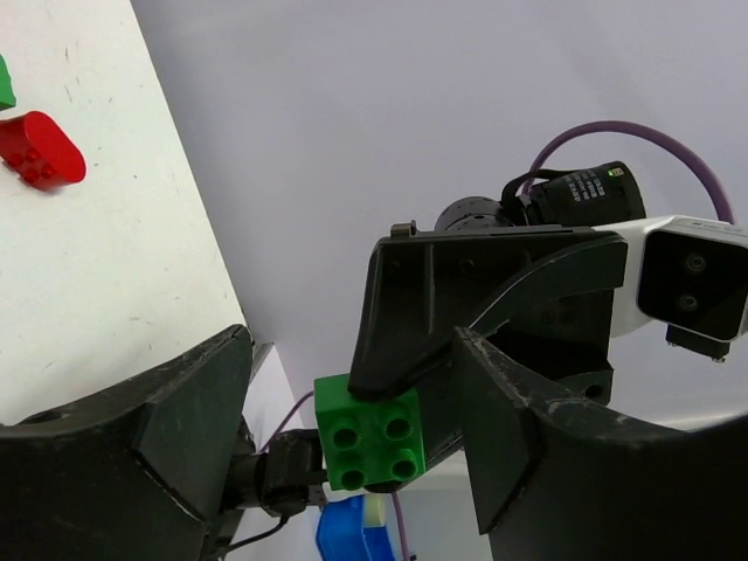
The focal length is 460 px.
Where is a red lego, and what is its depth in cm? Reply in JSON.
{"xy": [35, 146], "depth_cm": 35.6}
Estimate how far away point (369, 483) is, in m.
0.145
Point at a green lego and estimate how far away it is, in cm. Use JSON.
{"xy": [372, 441], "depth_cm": 14.1}
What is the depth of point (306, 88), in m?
0.656
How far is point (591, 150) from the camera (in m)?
0.638
